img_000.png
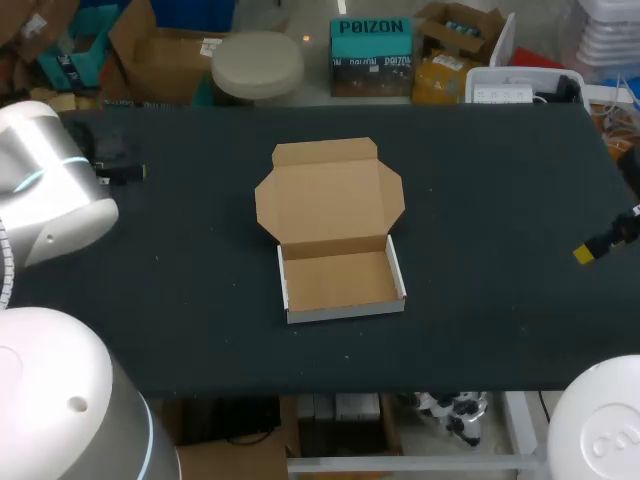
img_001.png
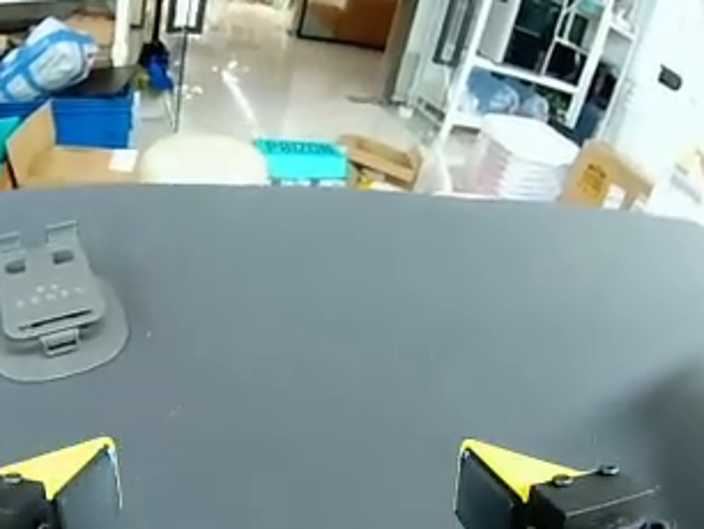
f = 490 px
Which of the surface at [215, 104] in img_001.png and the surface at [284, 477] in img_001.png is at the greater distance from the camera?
the surface at [215, 104] in img_001.png

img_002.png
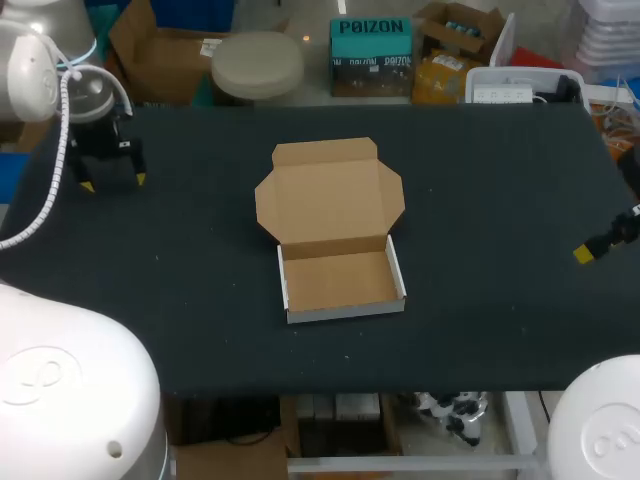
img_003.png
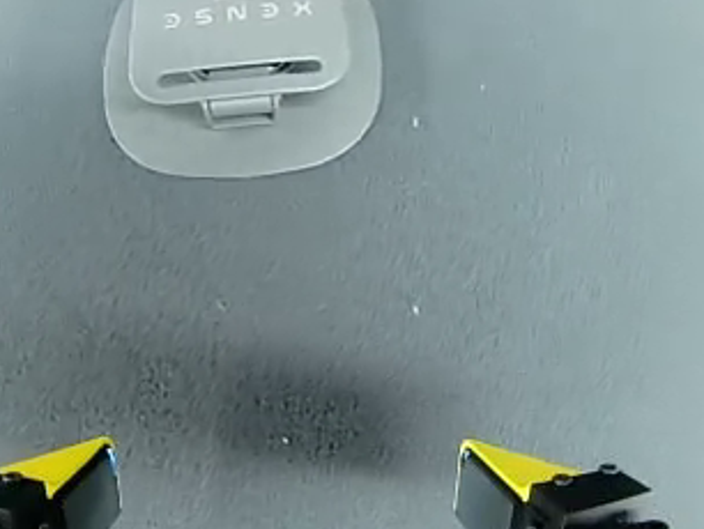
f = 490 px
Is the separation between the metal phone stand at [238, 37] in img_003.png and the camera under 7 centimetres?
no

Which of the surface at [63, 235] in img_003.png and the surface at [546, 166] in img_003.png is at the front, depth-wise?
the surface at [63, 235] in img_003.png

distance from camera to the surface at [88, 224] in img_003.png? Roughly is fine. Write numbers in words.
twelve centimetres

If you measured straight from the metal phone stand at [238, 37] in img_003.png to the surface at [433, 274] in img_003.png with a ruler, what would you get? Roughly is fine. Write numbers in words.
eight centimetres

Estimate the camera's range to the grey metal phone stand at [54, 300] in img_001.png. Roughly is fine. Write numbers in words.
twenty-two centimetres

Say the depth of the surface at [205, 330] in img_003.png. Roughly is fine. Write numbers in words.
twelve centimetres

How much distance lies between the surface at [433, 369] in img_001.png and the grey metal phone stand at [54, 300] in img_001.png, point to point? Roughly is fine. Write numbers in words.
twenty-two centimetres

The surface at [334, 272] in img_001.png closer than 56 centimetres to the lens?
yes

